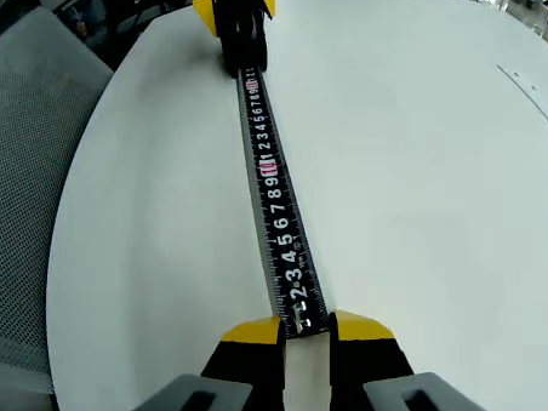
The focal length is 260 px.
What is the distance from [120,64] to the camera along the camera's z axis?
1.088ft

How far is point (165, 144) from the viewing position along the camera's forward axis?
0.204 m

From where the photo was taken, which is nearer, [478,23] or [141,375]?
[141,375]

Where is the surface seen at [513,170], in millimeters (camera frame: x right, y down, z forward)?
(208, -29, 151)

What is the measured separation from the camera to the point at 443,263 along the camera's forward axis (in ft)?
0.424

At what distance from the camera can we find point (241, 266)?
0.147 metres

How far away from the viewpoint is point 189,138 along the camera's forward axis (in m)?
0.204

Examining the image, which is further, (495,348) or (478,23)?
(478,23)

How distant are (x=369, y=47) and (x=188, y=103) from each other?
0.218 metres

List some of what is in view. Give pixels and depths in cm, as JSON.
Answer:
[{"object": "case", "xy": [243, 36], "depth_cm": 20.1}]

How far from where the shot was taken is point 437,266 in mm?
129

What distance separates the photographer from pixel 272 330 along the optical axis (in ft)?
0.304

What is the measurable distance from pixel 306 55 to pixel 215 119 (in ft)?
0.434

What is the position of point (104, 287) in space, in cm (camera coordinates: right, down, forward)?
(-12.2, 5.9, 14.8)

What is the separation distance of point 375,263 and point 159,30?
1.749ft

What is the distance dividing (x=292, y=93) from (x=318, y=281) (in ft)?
0.550

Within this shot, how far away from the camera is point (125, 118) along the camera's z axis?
0.783 ft

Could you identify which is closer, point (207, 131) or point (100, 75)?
point (207, 131)
